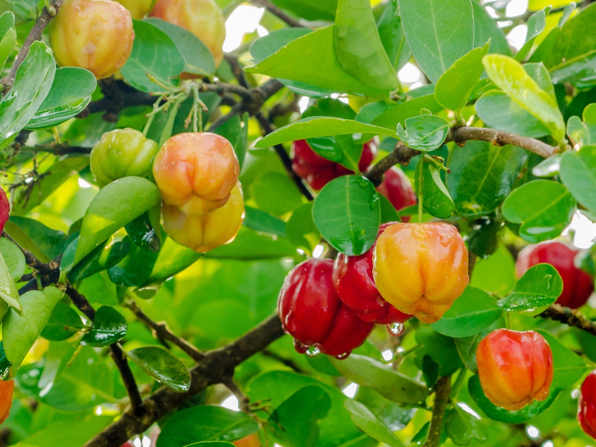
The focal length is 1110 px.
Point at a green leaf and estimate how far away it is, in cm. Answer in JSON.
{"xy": [361, 27], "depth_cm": 27.5}
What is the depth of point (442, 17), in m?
0.270
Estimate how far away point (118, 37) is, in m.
0.312
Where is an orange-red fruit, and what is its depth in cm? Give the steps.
Position in the image: (421, 268)
Endpoints: (399, 224), (443, 314)
Apparent size = √((443 - 399)² + (314 - 224)²) = 100 px
True size ≈ 2.4 cm
Depth = focal length × true size / apparent size = 1110 × 2.4 / 100 = 26.6 cm
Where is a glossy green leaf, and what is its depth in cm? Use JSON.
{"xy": [435, 13], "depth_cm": 27.0}
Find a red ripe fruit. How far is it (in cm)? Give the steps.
Position in the image: (363, 288)
Endpoints: (341, 253), (385, 323)
Apparent size = √((385 - 341)² + (323 - 253)²) = 83 px
True size ≈ 2.2 cm
Depth = focal length × true size / apparent size = 1110 × 2.2 / 83 = 29.4 cm
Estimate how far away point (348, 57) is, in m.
0.283
